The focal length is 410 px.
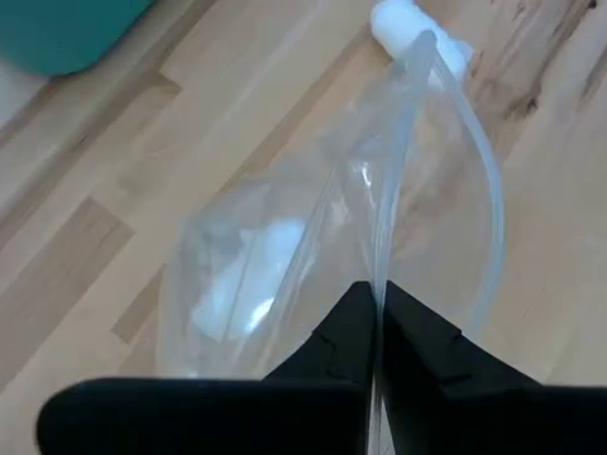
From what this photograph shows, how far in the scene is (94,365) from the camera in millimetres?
248

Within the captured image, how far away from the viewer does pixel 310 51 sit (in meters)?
0.304

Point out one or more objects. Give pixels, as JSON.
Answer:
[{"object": "bag", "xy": [391, 139]}]

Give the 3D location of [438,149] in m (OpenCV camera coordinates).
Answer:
(0.093, -0.054, 0.278)

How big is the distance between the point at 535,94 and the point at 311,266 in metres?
0.203

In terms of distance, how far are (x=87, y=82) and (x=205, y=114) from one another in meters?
0.093

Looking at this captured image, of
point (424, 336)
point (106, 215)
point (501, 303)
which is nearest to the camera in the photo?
point (424, 336)

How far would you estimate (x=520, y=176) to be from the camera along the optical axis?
26.8 cm

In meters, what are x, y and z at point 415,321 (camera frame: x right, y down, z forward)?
(0.022, 0.018, 0.077)

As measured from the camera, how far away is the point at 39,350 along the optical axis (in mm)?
252

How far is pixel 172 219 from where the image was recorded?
27.3cm

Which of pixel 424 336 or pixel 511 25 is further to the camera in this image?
pixel 511 25

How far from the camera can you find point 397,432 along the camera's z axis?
79 mm

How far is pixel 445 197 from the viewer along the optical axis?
10.51 inches

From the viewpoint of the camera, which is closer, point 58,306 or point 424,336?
point 424,336

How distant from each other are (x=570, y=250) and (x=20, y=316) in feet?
1.144

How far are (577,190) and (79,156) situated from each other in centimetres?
34.0

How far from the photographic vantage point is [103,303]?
0.849ft
